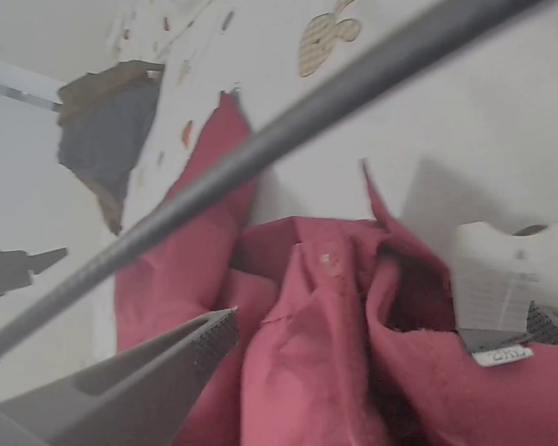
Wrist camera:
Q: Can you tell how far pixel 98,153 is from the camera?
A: 30.1 in
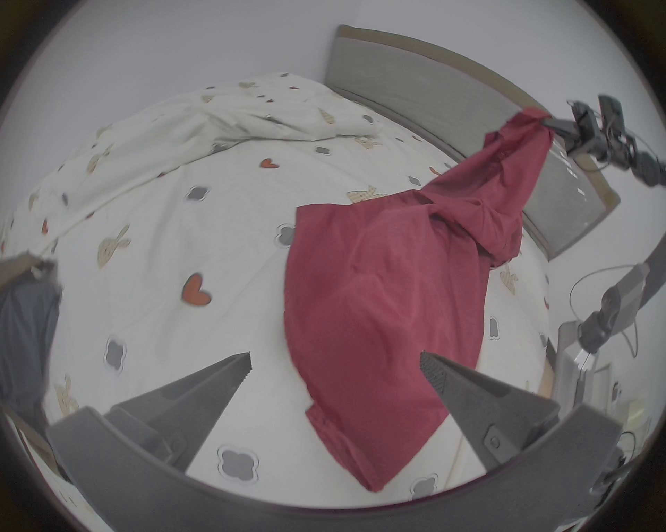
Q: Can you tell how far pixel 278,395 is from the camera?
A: 6.0 in
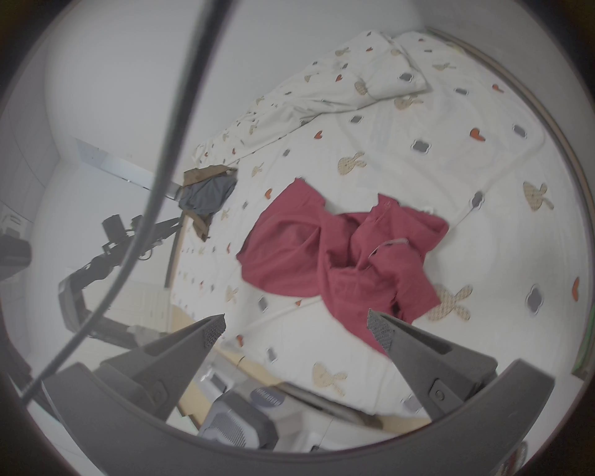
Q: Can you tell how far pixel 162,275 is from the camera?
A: 98.7 in
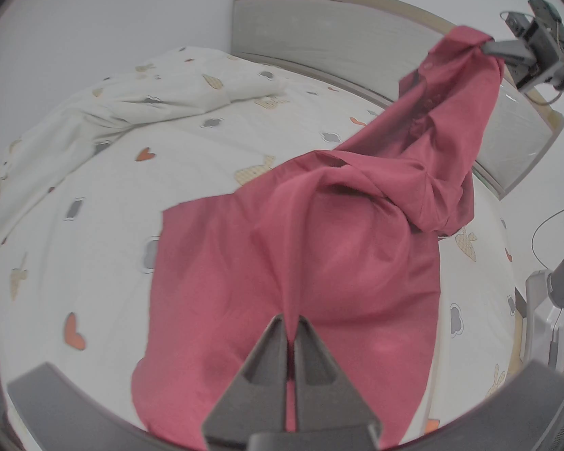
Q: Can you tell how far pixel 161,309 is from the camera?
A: 5.0 in
